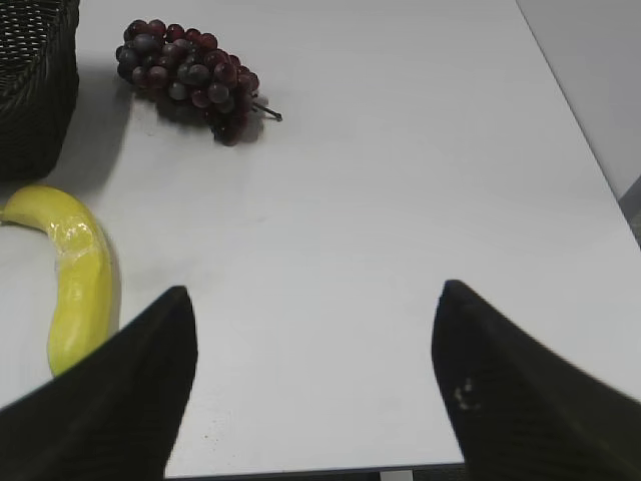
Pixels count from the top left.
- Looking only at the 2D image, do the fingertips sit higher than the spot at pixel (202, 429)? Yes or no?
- yes
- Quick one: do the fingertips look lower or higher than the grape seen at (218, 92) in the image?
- lower
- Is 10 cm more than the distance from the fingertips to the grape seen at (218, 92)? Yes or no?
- no
